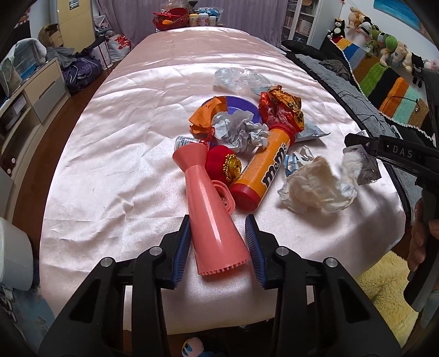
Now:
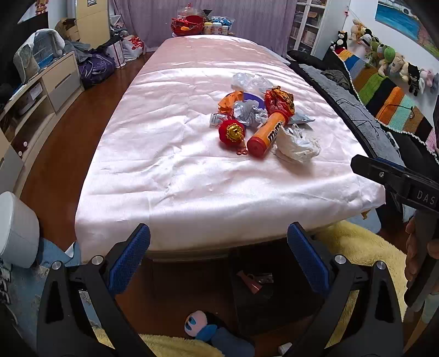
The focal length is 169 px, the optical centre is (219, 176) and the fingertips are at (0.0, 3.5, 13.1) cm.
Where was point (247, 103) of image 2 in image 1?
[235, 115]
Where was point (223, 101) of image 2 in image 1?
[195, 115]
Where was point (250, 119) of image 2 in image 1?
[241, 140]
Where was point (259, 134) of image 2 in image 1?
[248, 178]
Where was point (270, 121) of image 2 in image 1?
[268, 146]
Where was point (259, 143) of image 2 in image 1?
[248, 196]
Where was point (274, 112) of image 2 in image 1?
[274, 127]
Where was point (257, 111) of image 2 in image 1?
[252, 127]
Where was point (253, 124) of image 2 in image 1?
[246, 149]
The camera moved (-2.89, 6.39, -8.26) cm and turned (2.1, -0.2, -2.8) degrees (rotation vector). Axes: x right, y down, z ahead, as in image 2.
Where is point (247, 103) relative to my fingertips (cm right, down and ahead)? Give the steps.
Match in image 1: (235, 115)
Lens distortion: too large to triangulate
Depth ≈ 23.6 cm
Right of the camera ≈ 4.1 cm
Down from the camera ≈ -11.1 cm
From the fingertips = (right, down, depth) − fingertips = (4.1, -11.1, 23.6) − (0.0, 3.5, 13.1) = (4.1, -14.6, 10.5) cm
Would the fingertips close on that exact spot? no
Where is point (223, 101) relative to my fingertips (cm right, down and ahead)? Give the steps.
Match in image 1: (195, 115)
Lens distortion: small
With the camera's turn undone = (195, 115) rotated by (-2.1, 0.2, 2.8) degrees = (199, 121)
Disparity in x = 199 − 223 = -24 px
Pixels from centre = 199 − 219 = -20 px
Depth = (focal length × move right − pixels from centre × move ahead) ÷ disparity = (169 × (-2.89) − (-20) × (-8.26)) ÷ (-24) = (-488.41 − 165.2) ÷ (-24) = -653.61 ÷ (-24) = 27.2 cm
Right of the camera ≈ 0.6 cm
Down from the camera ≈ -13.0 cm
From the fingertips = (right, down, depth) − fingertips = (0.6, -13.0, 27.2) − (0.0, 3.5, 13.1) = (0.6, -16.5, 14.1) cm
Would the fingertips close on that exact spot? no
